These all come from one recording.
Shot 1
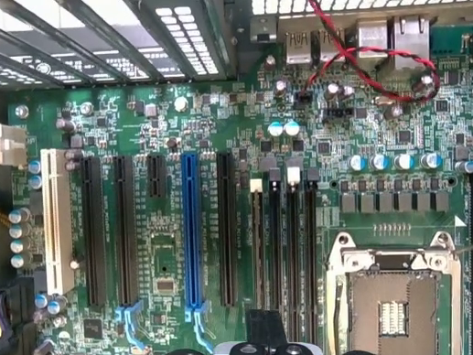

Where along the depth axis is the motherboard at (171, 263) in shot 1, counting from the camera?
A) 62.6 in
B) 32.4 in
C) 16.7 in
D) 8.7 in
D
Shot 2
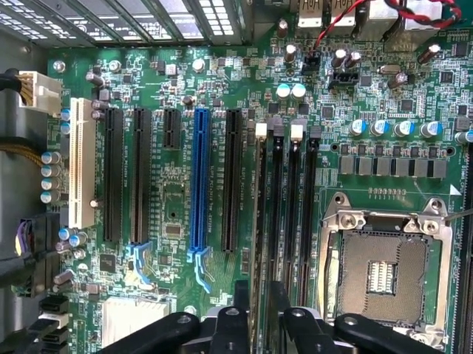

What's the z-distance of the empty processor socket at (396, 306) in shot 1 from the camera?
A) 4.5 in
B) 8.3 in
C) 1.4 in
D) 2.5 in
B
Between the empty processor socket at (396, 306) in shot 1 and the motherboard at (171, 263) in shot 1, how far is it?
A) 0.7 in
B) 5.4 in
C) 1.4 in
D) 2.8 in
B
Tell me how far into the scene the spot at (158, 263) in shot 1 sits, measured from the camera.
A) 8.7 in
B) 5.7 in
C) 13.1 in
A
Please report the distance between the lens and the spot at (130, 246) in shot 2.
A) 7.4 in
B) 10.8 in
A
